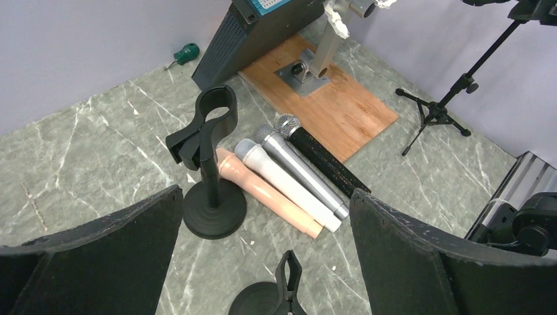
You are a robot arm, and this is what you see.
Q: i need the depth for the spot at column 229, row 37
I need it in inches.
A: 17.0 in
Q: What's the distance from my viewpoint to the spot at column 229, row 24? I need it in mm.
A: 413 mm
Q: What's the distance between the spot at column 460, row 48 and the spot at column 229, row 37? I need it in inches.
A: 21.8 in
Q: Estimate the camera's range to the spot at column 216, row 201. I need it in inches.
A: 18.3 in
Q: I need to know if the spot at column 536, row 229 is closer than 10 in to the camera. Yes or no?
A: no
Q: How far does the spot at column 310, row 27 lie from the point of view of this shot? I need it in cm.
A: 79.7 cm
